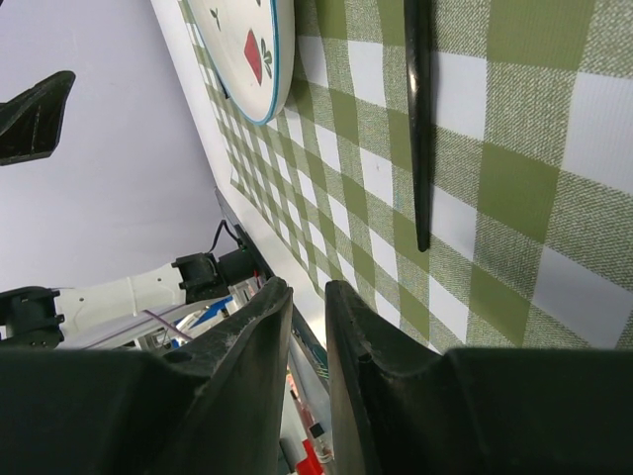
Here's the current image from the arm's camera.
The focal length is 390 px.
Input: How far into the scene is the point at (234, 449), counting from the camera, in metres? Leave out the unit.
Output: 0.06
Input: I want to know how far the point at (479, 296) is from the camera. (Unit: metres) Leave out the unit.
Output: 0.15
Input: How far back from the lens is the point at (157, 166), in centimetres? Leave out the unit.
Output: 89
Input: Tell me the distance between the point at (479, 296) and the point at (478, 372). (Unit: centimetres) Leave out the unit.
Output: 13
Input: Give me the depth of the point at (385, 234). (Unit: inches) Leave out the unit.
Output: 8
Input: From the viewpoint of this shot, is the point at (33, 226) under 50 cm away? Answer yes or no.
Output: no
